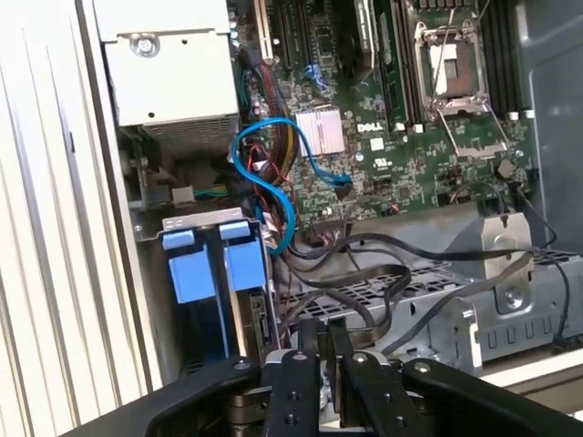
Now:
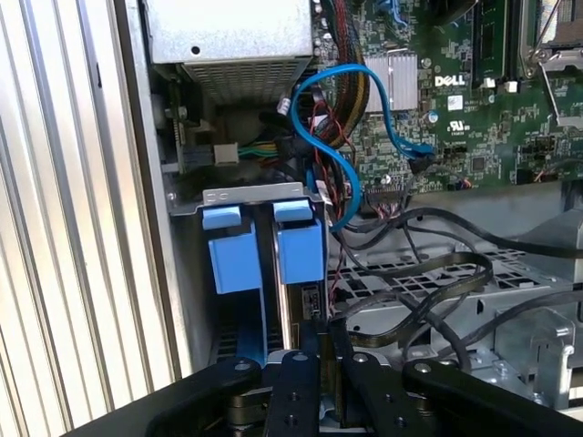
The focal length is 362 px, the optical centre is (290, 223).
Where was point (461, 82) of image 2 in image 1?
[379, 127]
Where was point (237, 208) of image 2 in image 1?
[190, 231]
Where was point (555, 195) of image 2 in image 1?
[473, 214]
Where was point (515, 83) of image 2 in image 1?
[420, 125]
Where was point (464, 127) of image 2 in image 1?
[387, 162]
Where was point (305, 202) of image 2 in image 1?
[245, 223]
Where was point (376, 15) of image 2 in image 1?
[303, 81]
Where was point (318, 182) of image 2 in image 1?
[264, 214]
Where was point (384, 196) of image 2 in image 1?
[327, 225]
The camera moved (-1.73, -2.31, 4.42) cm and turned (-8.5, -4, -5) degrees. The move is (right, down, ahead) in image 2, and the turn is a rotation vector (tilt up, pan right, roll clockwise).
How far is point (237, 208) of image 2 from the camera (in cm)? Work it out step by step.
Same point in image 1: (190, 231)
Lens distortion: small
With the camera's turn undone = (190, 231) rotated by (8.5, 4, 5) degrees = (218, 170)
Shift in y = 170 - 208 = -38 px
Pixels from centre = 170 - 223 = -53 px
Depth = (focal length · move down - pixels from centre · move ahead) / shift = (362 · (-2.31) - (-53) · 4.42) / (-38) = (-836.22 - (-234.26)) / (-38) = -601.96 / (-38) = 15.8 cm
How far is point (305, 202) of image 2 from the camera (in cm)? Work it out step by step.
Same point in image 1: (245, 223)
Lens distortion: small
With the camera's turn undone = (245, 223) rotated by (8.5, 4, 5) degrees = (273, 166)
Shift in y = 166 - 202 = -36 px
Pixels from centre = 166 - 223 = -57 px
Depth = (focal length · move down - pixels from centre · move ahead) / shift = (362 · (-2.31) - (-57) · 4.42) / (-36) = (-836.22 - (-251.94)) / (-36) = -584.28 / (-36) = 16.2 cm
